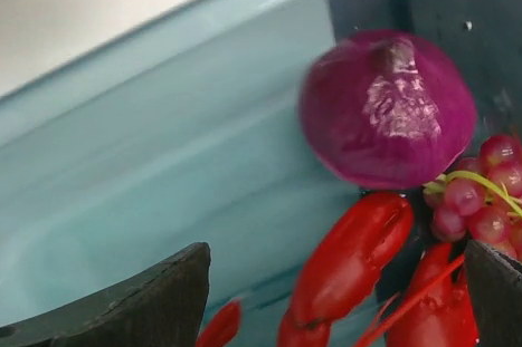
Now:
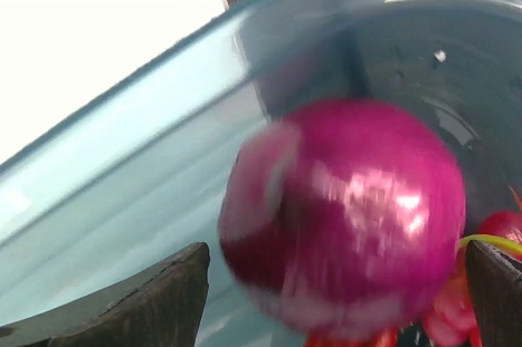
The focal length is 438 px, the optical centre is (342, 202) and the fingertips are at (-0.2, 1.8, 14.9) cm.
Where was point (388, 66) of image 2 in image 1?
[430, 21]
